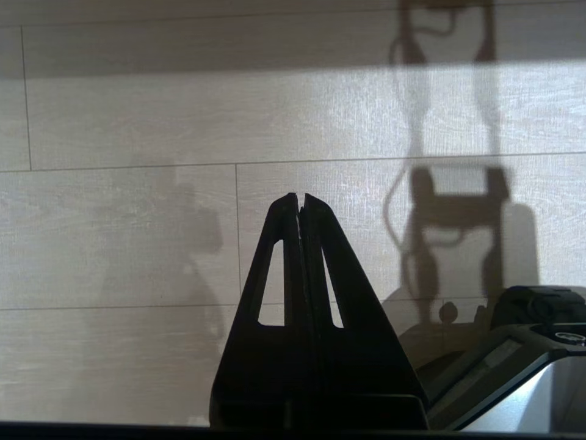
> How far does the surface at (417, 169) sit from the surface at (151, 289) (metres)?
It's about 0.404 m.
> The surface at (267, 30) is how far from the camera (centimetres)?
52.8 cm or so.
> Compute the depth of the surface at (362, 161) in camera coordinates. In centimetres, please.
It's about 54.8 cm away.
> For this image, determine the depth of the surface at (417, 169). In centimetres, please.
About 55.3 cm from the camera.
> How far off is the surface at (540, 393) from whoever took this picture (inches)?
Close to 12.7 in.
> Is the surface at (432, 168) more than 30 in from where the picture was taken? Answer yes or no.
No
